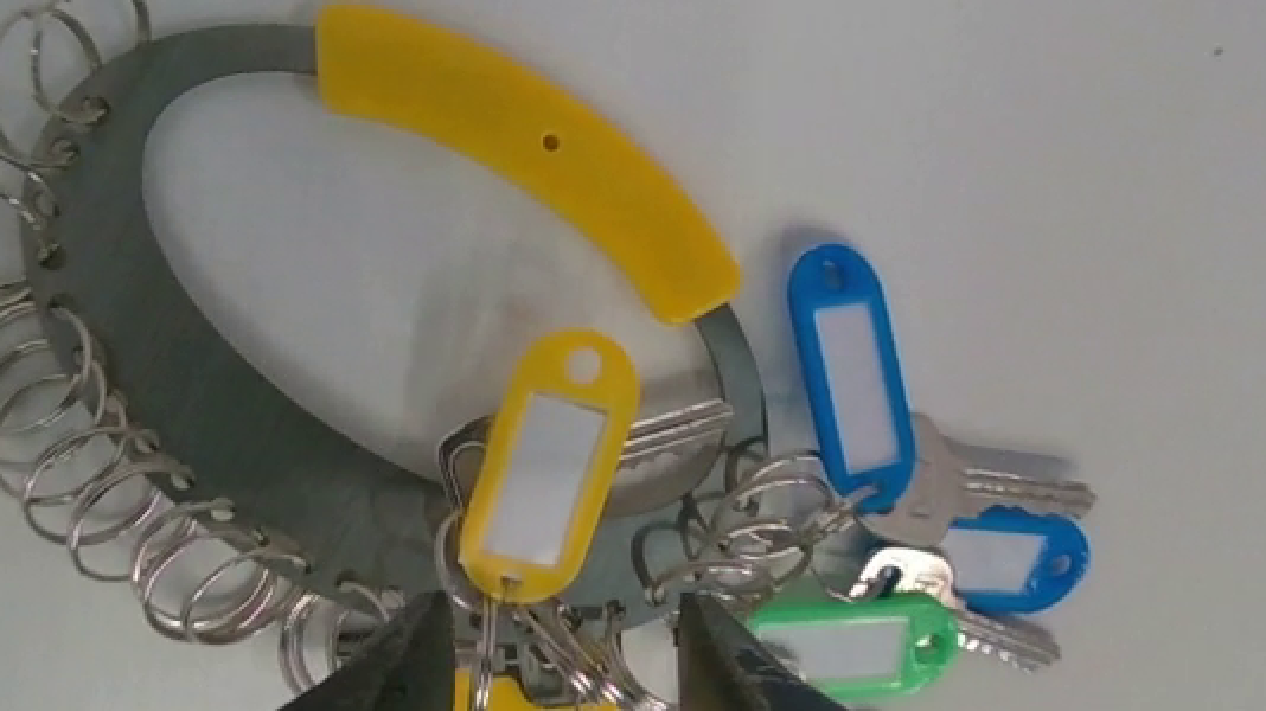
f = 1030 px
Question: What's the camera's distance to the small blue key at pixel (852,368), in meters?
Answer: 0.19 m

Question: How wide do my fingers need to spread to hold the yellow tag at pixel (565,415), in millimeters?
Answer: 22 mm

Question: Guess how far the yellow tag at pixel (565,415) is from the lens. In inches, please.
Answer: 7 in

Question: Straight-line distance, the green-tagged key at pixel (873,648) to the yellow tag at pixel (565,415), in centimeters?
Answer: 8 cm

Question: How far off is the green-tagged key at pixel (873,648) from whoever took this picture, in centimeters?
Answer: 20 cm

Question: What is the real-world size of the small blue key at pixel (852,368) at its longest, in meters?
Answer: 0.05 m

